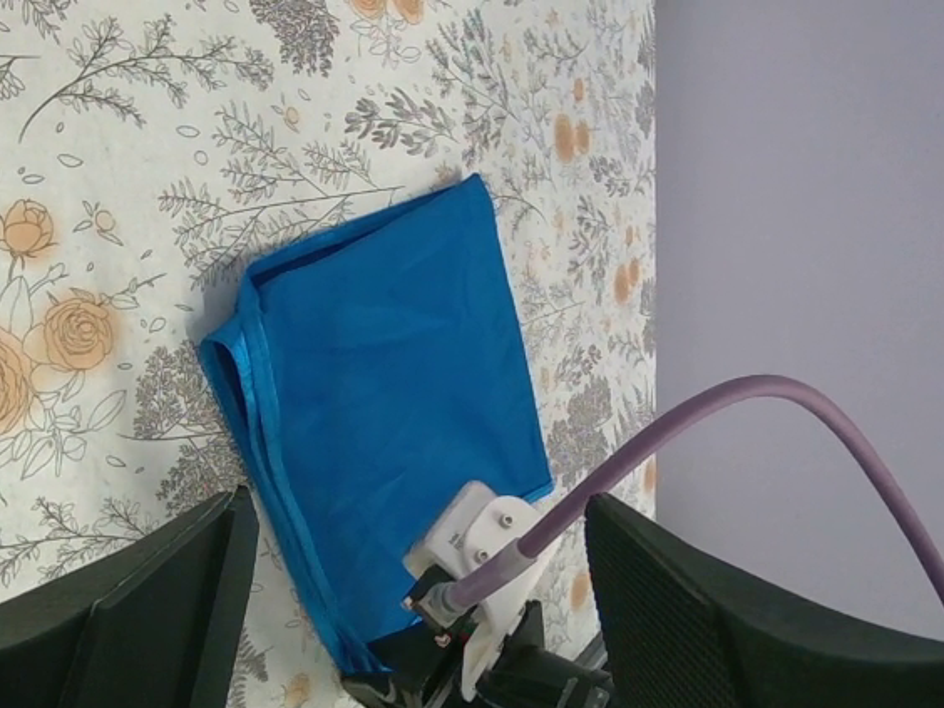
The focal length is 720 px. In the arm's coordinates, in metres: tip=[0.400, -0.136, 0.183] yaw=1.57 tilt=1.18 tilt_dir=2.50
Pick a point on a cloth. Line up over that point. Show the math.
Cloth: at (365, 355)
Going straight down, the gripper lands at: (10, 453)
Offset right in the image ≈ 0.182 m
Offset up in the image ≈ 0.039 m
Image right, in the arm's axes = (cos(yaw), sin(yaw)) = (cos(1.57), sin(1.57)) = (0.001, 1.000)
Image up, in the arm's axes = (-sin(yaw), cos(yaw)) = (-1.000, 0.001)
Move = offset right * image right + offset up * image up = 0.182 * (0.001, 1.000) + 0.039 * (-1.000, 0.001) = (-0.039, 0.182) m
Target = tip + move = (0.400, -0.136) + (-0.039, 0.182) = (0.361, 0.046) m
Length of the move = sqrt((-0.039)^2 + 0.182^2) = 0.186 m
Already lined up (within 0.02 m)? 0.186 >= 0.02, so no
